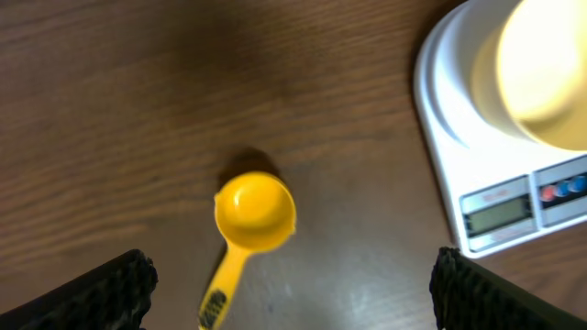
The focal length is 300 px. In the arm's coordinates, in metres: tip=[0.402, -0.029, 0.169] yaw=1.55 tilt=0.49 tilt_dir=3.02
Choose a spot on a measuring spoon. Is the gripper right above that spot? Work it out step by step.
Measuring spoon: pixel (255, 211)
Going straight down, the gripper lands at: (283, 209)
Gap right in the image ~ -0.025 m
Gap up in the image ~ -0.003 m
Image right, in the arm's axes = (cos(yaw), sin(yaw)) = (cos(1.55), sin(1.55)) = (0.021, 1.000)
Image up, in the arm's axes = (-sin(yaw), cos(yaw)) = (-1.000, 0.021)
Move = gap right * image right + gap up * image up = -0.025 * (0.021, 1.000) + (-0.003) * (-1.000, 0.021) = (0.002, -0.025) m
Target = tip + move = (0.402, -0.029) + (0.002, -0.025) = (0.404, -0.054) m
Length of the move = sqrt(0.002**2 + (-0.025)**2) = 0.025 m
Lined up (within 0.02 m)? 0.025 >= 0.02, so no
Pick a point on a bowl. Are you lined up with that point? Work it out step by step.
Bowl: pixel (550, 73)
Going straight down, the gripper lands at: (283, 209)
Gap right in the image ~ 0.216 m
Gap up in the image ~ 0.116 m
Image right, in the arm's axes = (cos(yaw), sin(yaw)) = (cos(1.55), sin(1.55)) = (0.021, 1.000)
Image up, in the arm's axes = (-sin(yaw), cos(yaw)) = (-1.000, 0.021)
Move = gap right * image right + gap up * image up = 0.216 * (0.021, 1.000) + 0.116 * (-1.000, 0.021) = (-0.111, 0.218) m
Target = tip + move = (0.402, -0.029) + (-0.111, 0.218) = (0.291, 0.189) m
Length of the move = sqrt((-0.111)**2 + 0.218**2) = 0.245 m
Lined up (within 0.02 m)? 0.245 >= 0.02, so no
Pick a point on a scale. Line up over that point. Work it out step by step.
Scale: pixel (449, 184)
Going straight down, the gripper lands at: (283, 209)
Gap right in the image ~ 0.146 m
Gap up in the image ~ 0.024 m
Image right, in the arm's axes = (cos(yaw), sin(yaw)) = (cos(1.55), sin(1.55)) = (0.021, 1.000)
Image up, in the arm's axes = (-sin(yaw), cos(yaw)) = (-1.000, 0.021)
Move = gap right * image right + gap up * image up = 0.146 * (0.021, 1.000) + 0.024 * (-1.000, 0.021) = (-0.021, 0.147) m
Target = tip + move = (0.402, -0.029) + (-0.021, 0.147) = (0.381, 0.118) m
Length of the move = sqrt((-0.021)**2 + 0.147**2) = 0.148 m
Lined up to begin with (within 0.02 m)? 0.148 >= 0.02, so no
